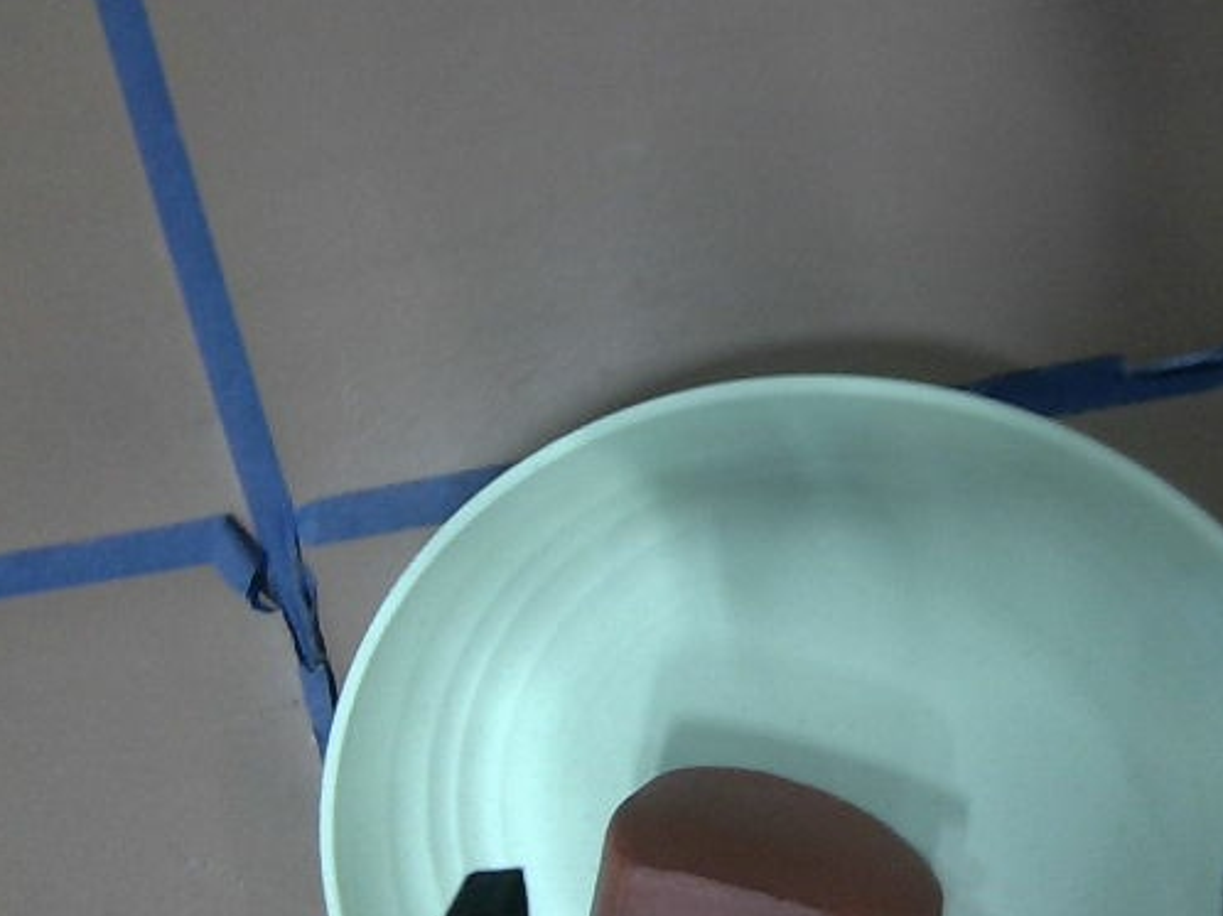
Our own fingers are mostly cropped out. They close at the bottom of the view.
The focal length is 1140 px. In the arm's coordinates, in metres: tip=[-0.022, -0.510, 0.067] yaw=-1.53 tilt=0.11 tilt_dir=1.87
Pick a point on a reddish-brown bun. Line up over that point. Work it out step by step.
Reddish-brown bun: at (767, 912)
Where the gripper would land: (880, 726)
Gap right in the picture ≈ -0.018 m
Gap up in the picture ≈ -0.016 m
Picture right, in the arm's axes = (cos(yaw), sin(yaw)) = (cos(-1.53), sin(-1.53)) = (0.041, -0.999)
Picture up, in the arm's axes = (-sin(yaw), cos(yaw)) = (0.999, 0.041)
Move = gap right · picture right + gap up · picture up = -0.018 · (0.041, -0.999) + (-0.016) · (0.999, 0.041) = (-0.017, 0.017) m
New position = tip + move = (-0.022, -0.510) + (-0.017, 0.017) = (-0.039, -0.493) m
Length of the move = √((-0.017)² + 0.017²) = 0.024 m
Lined up before moving (within 0.02 m)? 0.024 ≥ 0.02, so no
